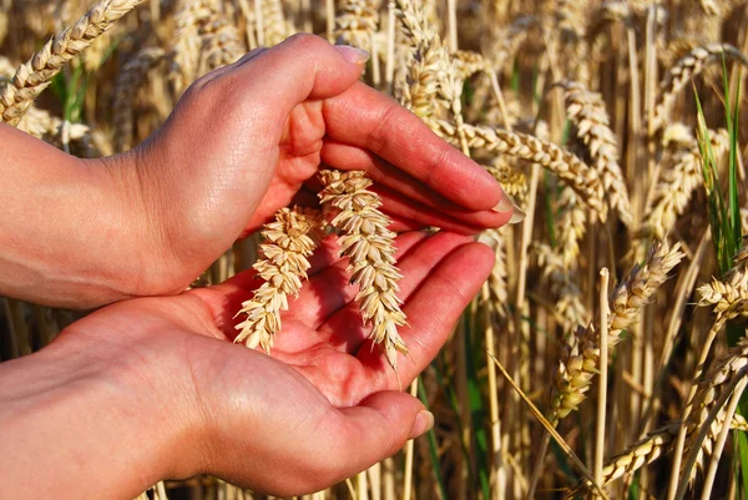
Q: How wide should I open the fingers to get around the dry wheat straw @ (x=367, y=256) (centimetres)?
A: I'd estimate 1.8 centimeters.
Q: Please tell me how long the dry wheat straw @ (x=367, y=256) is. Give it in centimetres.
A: I make the dry wheat straw @ (x=367, y=256) about 8.0 centimeters.
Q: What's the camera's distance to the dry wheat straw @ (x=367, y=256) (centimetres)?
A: Depth: 48.3 centimeters.
